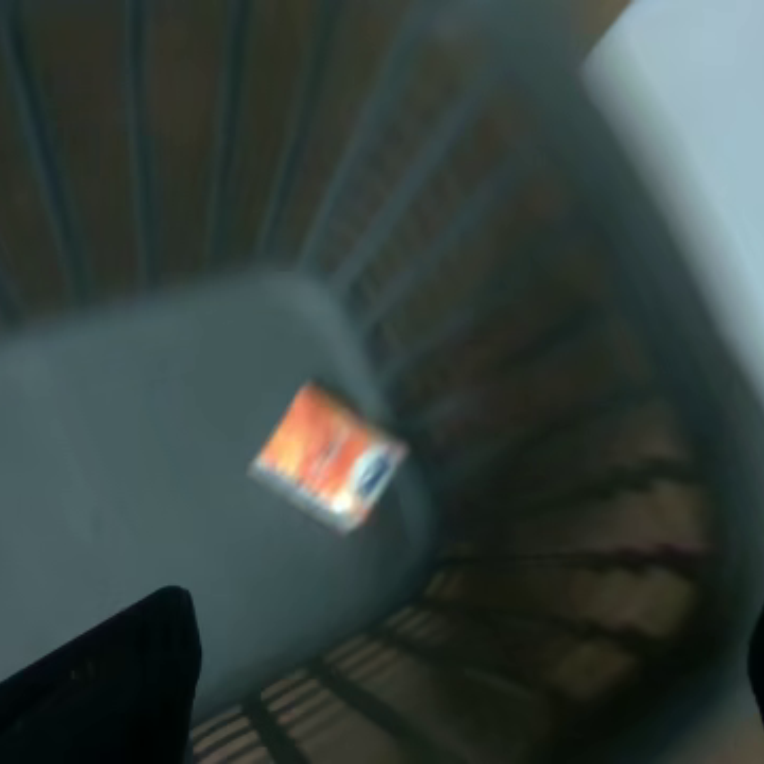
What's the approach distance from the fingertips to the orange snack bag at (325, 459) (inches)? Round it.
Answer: Approx. 11in.
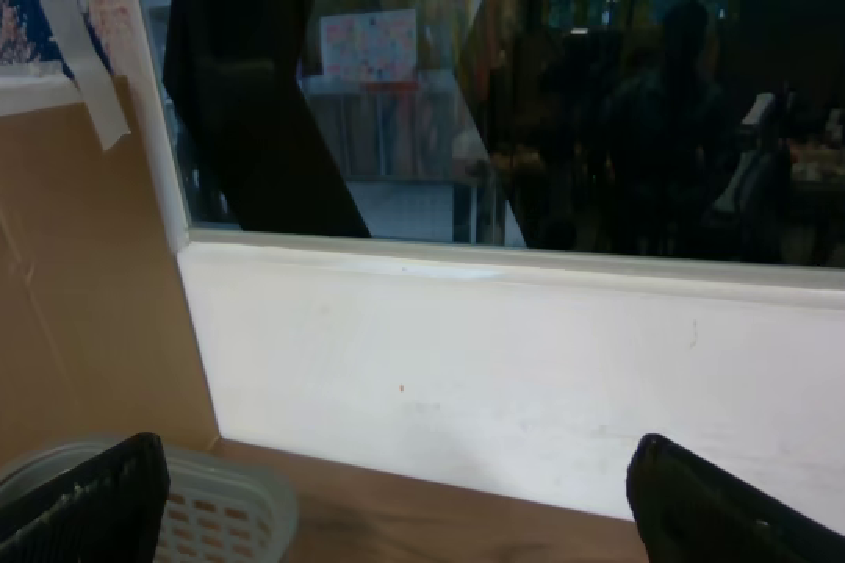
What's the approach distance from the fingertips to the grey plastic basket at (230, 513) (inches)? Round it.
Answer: Approx. 10in.
